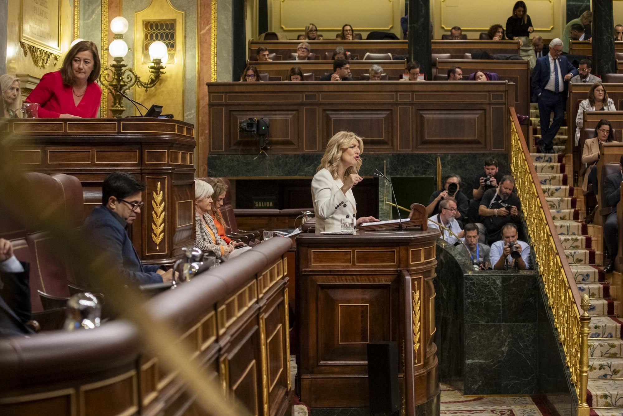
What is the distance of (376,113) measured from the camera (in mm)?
8094

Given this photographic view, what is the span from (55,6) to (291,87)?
3886 millimetres

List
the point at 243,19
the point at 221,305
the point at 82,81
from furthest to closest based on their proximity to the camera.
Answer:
the point at 243,19 > the point at 82,81 > the point at 221,305

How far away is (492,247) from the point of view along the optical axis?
6.36m

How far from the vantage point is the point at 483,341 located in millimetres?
6141

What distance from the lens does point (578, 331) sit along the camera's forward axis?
17.3 ft

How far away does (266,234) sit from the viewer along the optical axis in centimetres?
524

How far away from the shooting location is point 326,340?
4.04 m

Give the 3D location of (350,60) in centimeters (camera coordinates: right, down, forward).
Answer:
(60, -225, 1052)

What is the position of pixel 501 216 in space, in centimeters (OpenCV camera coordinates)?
(191, 8, 691)

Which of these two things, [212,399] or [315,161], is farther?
[315,161]

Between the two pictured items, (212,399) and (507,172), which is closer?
(212,399)

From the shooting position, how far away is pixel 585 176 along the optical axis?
7.18 metres

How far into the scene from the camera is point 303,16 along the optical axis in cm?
1545

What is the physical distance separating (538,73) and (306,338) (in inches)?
230

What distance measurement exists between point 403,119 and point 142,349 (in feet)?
23.9

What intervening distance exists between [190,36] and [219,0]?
28.6 inches

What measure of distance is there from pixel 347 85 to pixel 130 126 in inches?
167

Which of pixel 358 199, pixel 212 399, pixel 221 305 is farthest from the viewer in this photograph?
pixel 358 199

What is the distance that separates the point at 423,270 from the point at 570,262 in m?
3.33

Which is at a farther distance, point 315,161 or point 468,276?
point 315,161

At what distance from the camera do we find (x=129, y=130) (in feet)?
13.9

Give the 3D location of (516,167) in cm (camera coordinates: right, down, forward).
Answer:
(223, -44, 749)
